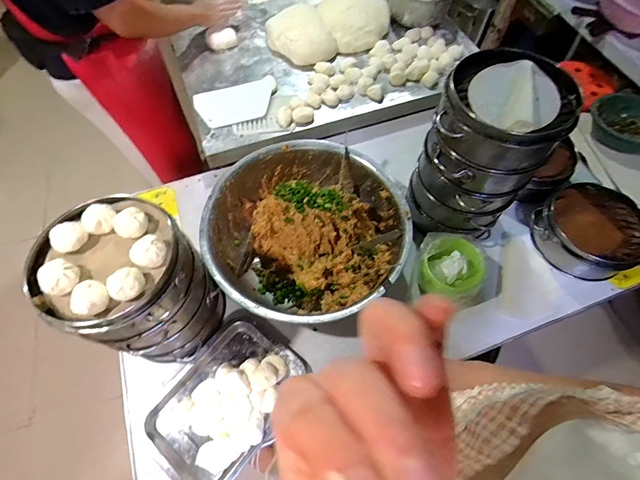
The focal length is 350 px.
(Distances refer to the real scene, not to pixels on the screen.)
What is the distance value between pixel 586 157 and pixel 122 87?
4.492 feet

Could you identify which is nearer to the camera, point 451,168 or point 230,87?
point 451,168

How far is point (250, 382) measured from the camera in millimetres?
592

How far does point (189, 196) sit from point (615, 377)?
1537 millimetres

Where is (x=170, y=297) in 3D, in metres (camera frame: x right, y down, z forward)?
(-0.198, 0.077, 0.464)

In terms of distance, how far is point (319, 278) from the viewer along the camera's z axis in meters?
0.646

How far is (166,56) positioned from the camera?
1.034 m

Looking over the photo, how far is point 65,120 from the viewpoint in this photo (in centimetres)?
186.2

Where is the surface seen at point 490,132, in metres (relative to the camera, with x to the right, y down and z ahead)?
(0.230, -0.144, 0.471)

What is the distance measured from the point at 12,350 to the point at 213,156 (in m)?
1.855

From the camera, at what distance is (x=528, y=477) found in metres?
0.202

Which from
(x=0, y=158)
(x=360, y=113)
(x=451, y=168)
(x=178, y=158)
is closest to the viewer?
(x=451, y=168)

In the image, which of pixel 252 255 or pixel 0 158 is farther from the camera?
pixel 0 158

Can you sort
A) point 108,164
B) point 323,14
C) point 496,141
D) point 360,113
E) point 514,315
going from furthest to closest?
point 108,164
point 323,14
point 360,113
point 514,315
point 496,141

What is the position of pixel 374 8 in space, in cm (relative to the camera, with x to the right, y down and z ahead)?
(15.1, -64.3, 97.3)

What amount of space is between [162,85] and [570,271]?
1.111 m

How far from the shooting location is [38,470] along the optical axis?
1212 millimetres

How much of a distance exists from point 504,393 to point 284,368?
41.8cm

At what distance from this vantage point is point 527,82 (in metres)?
0.489

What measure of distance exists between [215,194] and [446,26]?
2.696 feet

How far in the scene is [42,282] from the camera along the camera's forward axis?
427 mm

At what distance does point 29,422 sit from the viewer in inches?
48.44

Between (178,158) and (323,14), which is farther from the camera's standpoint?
(178,158)
